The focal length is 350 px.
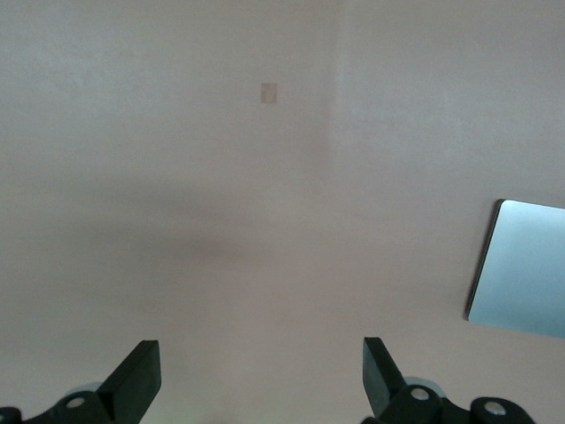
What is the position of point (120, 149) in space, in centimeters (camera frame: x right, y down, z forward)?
(-26.0, -10.1, 55.5)

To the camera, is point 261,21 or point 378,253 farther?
point 378,253

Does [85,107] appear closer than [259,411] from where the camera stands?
Yes

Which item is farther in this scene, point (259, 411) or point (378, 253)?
point (259, 411)

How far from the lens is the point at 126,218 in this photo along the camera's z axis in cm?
57.6

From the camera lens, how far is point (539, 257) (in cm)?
53.9

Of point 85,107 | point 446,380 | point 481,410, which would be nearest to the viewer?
point 481,410

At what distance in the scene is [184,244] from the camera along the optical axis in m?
0.58

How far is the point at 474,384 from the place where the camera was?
594mm

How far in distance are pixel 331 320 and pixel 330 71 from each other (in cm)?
40.1

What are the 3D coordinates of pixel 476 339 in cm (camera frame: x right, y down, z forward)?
(33.0, 21.8, 57.8)

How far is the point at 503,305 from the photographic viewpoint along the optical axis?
557mm

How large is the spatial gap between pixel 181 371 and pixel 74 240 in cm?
29.7

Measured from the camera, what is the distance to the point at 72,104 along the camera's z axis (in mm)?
547

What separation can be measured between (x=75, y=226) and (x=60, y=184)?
7.3 cm

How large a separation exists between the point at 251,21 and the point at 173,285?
1.442ft

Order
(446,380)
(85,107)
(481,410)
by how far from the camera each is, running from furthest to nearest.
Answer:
(446,380), (85,107), (481,410)

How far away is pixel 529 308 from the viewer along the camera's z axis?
1.822 ft

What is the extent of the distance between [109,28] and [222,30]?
0.568ft

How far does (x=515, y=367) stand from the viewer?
583 mm

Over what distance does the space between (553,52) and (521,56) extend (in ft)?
0.14

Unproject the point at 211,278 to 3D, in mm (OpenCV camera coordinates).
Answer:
(-120, 113, 587)

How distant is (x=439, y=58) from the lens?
1.647 ft
